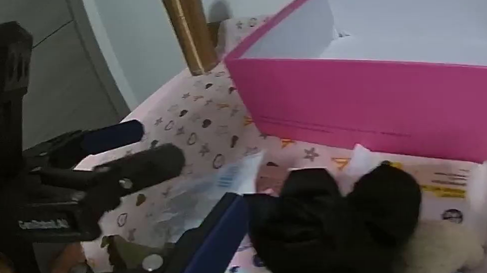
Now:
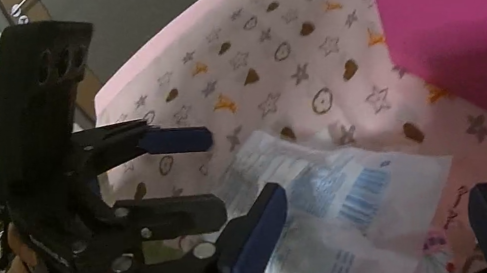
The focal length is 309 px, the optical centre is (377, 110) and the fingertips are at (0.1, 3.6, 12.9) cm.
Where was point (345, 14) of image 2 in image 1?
[230, 109]
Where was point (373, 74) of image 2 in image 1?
[248, 141]
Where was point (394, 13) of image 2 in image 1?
[253, 101]
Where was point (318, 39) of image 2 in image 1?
[214, 127]
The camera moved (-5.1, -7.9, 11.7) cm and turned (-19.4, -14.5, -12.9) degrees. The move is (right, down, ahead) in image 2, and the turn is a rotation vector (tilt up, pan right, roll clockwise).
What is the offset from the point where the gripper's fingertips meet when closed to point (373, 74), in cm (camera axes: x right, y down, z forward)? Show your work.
Same point in image 1: (248, 141)
Lens distortion: small
With the camera's turn undone = (248, 141) rotated by (19.4, 14.5, 12.9) degrees = (338, 16)
Disparity in y = 16 − 74 = -58 px
Pixels from centre = 16 − 110 = -94 px
Depth = (focal length × move down − pixels from centre × move ahead) / disparity = (309 × (-7.9) − (-94) × 11.7) / (-58) = (-2441.1 − (-1099.8)) / (-58) = -1341.3 / (-58) = 23.1 cm
Right of the camera = (x − centre x) × depth / focal length = (373 − 377) × 23.1 / 309 = -0.3 cm
Down from the camera = (y − centre y) × depth / focal length = (74 − 110) × 23.1 / 309 = -2.7 cm
From the fingertips = (right, down, depth) − fingertips = (-0.3, -2.7, 23.1) − (0.1, 3.6, 12.9) = (-0.4, -6.3, 10.2) cm
Between the fingers? no
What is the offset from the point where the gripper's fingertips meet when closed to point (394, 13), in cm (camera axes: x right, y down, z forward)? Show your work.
Same point in image 1: (253, 101)
Lens distortion: too large to triangulate
Depth ≈ 18.8 cm
Right of the camera ≈ 1.1 cm
Down from the camera ≈ -6.1 cm
From the fingertips = (right, down, depth) − fingertips = (1.1, -6.1, 18.8) − (0.1, 3.6, 12.9) = (1.0, -9.7, 5.9) cm
Between the fingers? no
